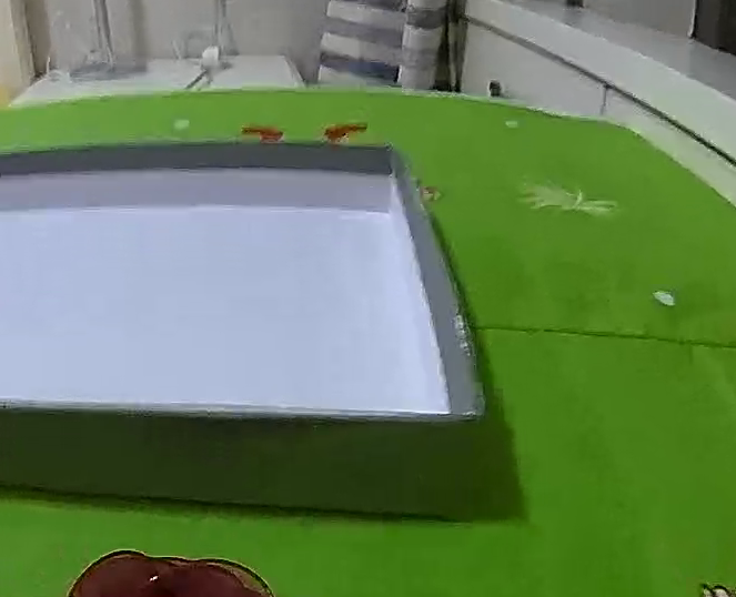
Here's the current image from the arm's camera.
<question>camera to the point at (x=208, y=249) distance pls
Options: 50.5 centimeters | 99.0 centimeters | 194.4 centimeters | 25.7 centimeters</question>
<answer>25.7 centimeters</answer>
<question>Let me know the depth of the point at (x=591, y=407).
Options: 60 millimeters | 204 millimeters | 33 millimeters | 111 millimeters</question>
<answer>204 millimeters</answer>
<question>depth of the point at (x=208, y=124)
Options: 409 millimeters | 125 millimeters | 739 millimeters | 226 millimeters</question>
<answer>409 millimeters</answer>
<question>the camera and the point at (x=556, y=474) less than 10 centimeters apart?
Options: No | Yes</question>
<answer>No</answer>
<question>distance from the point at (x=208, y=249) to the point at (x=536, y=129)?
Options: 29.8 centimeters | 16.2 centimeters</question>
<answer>29.8 centimeters</answer>
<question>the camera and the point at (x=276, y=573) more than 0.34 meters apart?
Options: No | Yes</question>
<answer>No</answer>
